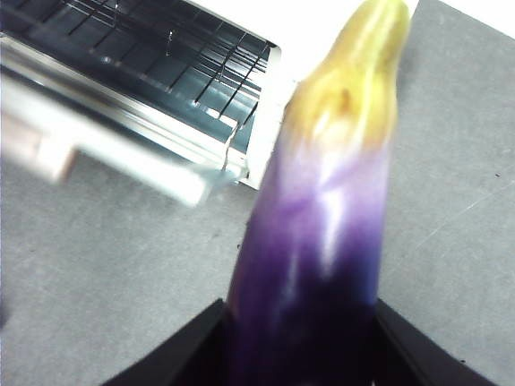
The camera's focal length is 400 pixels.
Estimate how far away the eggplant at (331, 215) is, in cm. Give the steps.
Real span ≈ 3.0 cm
Opposite edges: (254, 208), (383, 221)
Span in the image = √((383 - 254)² + (221 - 208)²) = 130 px
Depth = focal length · real span / span in the image = 400 · 3.0 / 130 = 9.2 cm
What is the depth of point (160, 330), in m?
0.349
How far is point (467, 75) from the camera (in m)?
0.598
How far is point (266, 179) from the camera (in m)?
0.094
